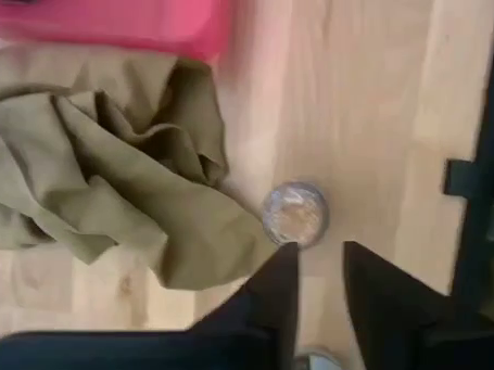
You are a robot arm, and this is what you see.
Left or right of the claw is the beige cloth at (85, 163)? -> Left
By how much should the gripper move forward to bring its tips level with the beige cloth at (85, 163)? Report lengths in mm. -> 79 mm
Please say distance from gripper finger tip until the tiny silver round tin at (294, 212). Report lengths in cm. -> 8.3 cm
